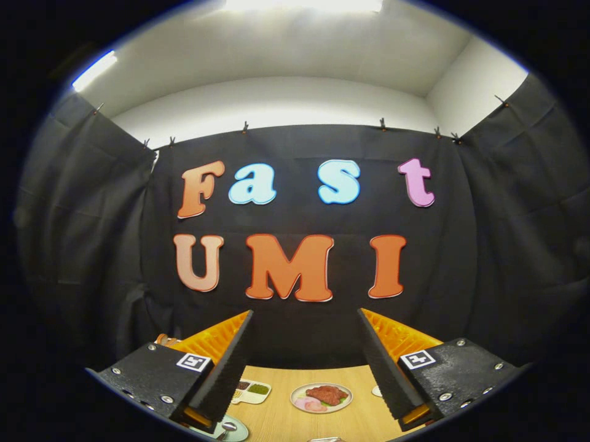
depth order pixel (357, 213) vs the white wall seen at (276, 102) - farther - the white wall seen at (276, 102)
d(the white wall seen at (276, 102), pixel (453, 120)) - 142.4 cm
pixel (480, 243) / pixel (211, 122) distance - 192.5 cm
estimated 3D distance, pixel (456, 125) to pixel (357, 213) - 131.8 cm
